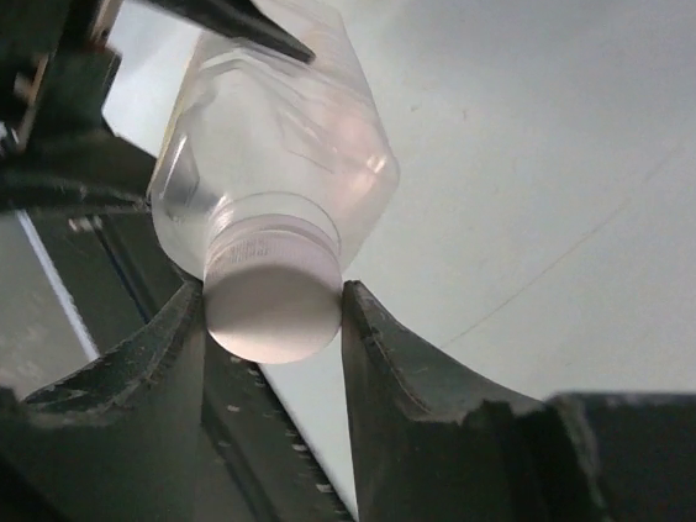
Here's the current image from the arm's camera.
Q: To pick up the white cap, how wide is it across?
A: Roughly 0.035m
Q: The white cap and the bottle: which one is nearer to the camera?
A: The white cap
